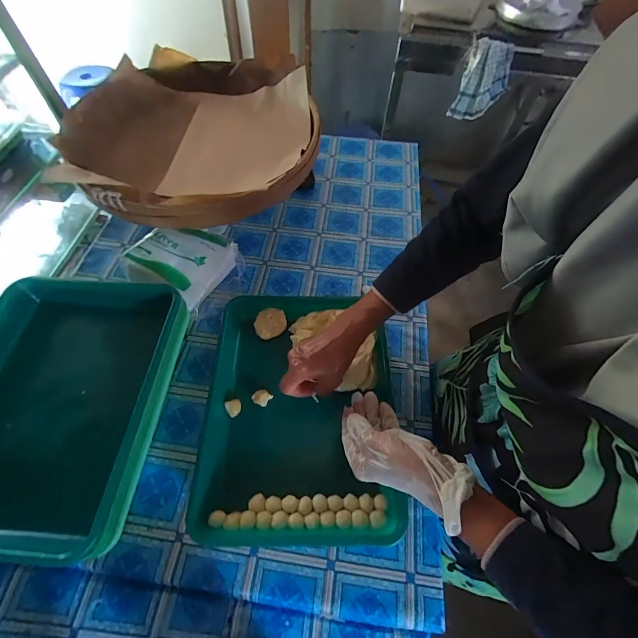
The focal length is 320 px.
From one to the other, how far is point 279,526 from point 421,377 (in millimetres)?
302

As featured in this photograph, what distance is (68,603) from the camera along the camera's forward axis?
40.5cm

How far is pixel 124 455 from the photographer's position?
39.6cm

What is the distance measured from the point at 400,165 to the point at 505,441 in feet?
2.299

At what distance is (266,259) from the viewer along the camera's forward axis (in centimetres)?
65.7

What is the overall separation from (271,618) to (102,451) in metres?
0.306

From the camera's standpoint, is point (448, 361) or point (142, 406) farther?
point (448, 361)

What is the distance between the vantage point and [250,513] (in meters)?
0.418

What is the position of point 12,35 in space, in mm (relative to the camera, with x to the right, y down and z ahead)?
(-814, -754, 849)

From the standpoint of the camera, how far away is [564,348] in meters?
0.199

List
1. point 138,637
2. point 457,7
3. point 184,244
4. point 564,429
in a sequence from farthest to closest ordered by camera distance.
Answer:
1. point 457,7
2. point 184,244
3. point 138,637
4. point 564,429

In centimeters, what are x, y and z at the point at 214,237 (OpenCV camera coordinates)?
(-20.3, -15.9, 62.0)

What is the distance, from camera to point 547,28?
975 mm

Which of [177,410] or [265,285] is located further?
[265,285]

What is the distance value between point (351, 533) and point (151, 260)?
53.0cm

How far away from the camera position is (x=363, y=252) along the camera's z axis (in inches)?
26.24

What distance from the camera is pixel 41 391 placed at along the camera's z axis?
45.2cm

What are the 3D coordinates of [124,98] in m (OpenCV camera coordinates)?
(-0.417, -0.473, 0.686)

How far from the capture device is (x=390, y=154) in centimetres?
82.5

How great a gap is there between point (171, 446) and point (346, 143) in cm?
79.6

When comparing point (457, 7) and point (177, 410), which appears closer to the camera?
point (177, 410)

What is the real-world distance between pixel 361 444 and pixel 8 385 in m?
0.496

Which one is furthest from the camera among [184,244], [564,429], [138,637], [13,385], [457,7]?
[457,7]
